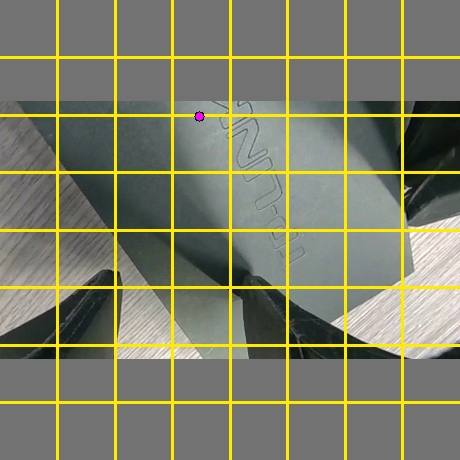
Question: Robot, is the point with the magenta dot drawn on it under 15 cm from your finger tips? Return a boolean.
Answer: true

